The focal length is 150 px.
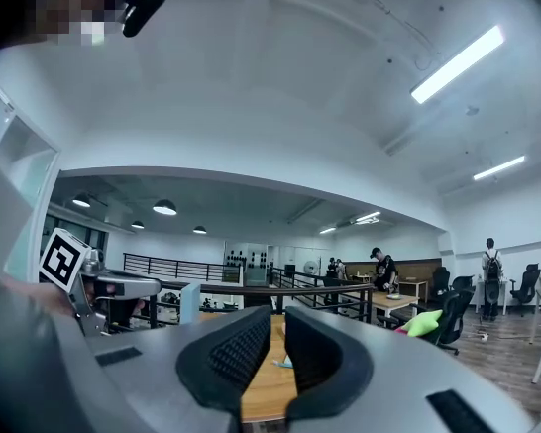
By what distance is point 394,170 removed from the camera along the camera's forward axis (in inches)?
92.19

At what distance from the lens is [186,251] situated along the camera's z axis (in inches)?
232.94

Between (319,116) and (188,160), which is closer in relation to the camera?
(188,160)

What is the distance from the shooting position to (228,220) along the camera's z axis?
623.2 centimetres

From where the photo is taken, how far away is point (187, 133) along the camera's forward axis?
157.0cm

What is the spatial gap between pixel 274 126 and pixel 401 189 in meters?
2.511

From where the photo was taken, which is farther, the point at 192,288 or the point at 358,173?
the point at 358,173

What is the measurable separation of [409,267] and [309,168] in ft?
15.842

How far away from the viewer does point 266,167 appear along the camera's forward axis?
1.652m

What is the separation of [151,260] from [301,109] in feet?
24.464

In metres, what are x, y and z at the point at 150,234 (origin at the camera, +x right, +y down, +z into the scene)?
(-5.264, 0.659, 5.598)

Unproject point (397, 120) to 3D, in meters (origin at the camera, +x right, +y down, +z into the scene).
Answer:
(2.089, -1.694, 1.827)

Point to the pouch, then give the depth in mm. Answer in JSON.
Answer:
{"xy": [286, 362], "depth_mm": 515}

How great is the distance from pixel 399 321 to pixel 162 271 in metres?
7.567

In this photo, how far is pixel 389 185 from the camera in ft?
7.087

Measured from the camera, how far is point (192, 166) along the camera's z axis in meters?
1.469

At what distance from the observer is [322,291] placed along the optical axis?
1451mm
